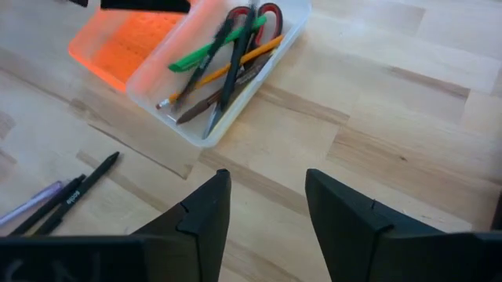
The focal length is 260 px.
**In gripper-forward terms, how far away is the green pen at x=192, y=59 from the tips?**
24.1 cm

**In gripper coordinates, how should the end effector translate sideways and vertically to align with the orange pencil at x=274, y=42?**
1.9 cm right; 5.9 cm up

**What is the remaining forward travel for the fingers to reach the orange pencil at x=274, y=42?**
22.6 cm

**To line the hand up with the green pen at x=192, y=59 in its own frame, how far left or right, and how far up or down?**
8.3 cm left; 4.0 cm up

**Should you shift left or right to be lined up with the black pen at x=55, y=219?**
left

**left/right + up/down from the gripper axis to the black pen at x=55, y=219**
24.2 cm left; 13.7 cm down

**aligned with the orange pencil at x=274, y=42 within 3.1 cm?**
no

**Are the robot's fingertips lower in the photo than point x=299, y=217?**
no

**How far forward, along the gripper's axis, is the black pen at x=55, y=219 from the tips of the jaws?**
15.2 cm

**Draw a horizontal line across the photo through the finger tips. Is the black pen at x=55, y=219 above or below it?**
below

